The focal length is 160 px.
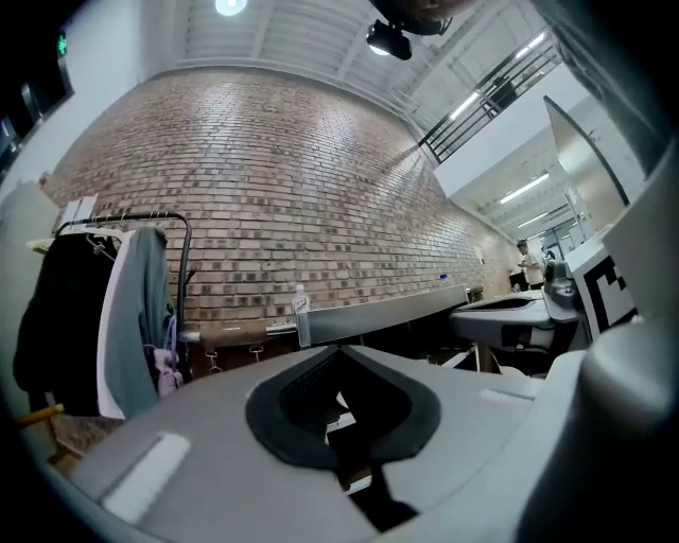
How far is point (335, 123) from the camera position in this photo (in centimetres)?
162.2

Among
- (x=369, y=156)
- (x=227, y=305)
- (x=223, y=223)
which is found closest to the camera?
(x=227, y=305)

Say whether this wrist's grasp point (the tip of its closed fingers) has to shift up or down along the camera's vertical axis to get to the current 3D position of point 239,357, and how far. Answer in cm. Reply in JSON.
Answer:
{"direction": "down", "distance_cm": 14.9}

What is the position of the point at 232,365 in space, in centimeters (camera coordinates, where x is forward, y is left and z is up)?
(29.4, 24.4, -22.0)

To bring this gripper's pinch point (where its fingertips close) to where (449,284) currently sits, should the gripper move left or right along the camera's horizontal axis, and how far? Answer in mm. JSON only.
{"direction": "right", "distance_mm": 527}

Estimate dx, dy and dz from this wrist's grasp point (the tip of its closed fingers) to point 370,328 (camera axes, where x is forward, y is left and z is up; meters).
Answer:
(0.305, -0.077, -0.107)

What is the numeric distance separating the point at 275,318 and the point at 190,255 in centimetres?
55.8

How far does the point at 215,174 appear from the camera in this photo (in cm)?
81.1

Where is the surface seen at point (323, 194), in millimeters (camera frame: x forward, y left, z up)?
(1132, 124, 561)

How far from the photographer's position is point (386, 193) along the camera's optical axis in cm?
150.0

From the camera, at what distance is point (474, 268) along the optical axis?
2.007 meters

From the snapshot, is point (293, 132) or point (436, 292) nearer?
point (436, 292)

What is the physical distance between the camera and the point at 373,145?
1797 millimetres

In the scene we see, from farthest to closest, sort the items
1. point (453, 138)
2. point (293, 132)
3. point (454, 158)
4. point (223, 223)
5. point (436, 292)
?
point (453, 138) → point (454, 158) → point (293, 132) → point (223, 223) → point (436, 292)

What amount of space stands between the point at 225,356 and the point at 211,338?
0.052 m

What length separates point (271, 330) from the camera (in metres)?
0.338

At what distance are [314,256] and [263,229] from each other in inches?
13.27

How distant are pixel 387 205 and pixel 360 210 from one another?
1.249ft

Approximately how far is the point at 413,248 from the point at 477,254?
1.935 metres

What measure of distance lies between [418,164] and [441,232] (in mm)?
1392

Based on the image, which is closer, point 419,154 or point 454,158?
point 454,158

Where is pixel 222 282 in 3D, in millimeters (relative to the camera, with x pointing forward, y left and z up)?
(688, 580, -67)

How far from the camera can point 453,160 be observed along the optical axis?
2177mm

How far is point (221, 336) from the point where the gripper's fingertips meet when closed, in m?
0.333

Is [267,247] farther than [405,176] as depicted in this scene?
No

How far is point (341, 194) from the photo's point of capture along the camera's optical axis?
1213 mm

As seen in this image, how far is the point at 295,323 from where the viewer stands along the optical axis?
1.189 ft
